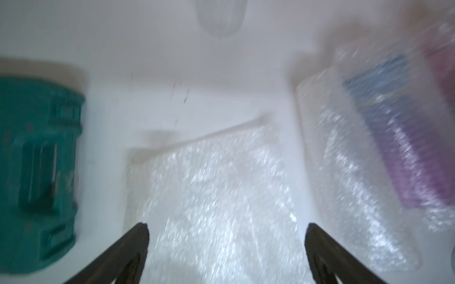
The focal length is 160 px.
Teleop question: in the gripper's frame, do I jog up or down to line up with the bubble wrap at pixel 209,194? down
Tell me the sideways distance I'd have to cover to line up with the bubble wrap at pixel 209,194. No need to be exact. left 3 cm
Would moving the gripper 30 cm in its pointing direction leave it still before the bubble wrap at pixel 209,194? no
